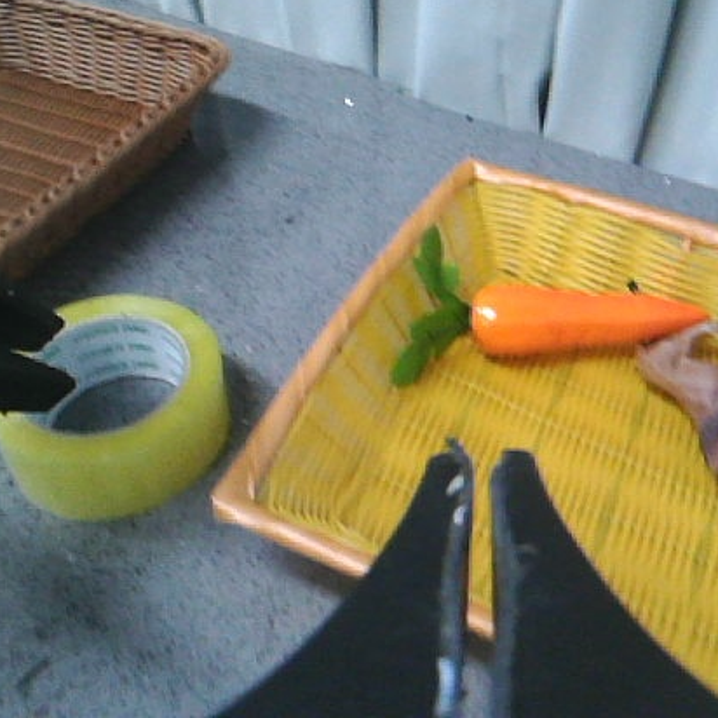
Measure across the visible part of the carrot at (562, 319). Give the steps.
Physical size ≈ 13.6 cm
Opposite edges: (471, 319), (704, 319)
Apparent size = 704 − 471 = 233 px
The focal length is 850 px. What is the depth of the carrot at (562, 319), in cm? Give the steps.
Depth = focal length × physical size / apparent size = 850 × 13.6 / 233 = 49.6 cm
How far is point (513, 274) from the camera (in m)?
0.547
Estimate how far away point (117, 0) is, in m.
0.790
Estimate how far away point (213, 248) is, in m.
0.563
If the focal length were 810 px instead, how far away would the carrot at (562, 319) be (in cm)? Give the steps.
Depth = focal length × physical size / apparent size = 810 × 13.6 / 233 = 47.3 cm
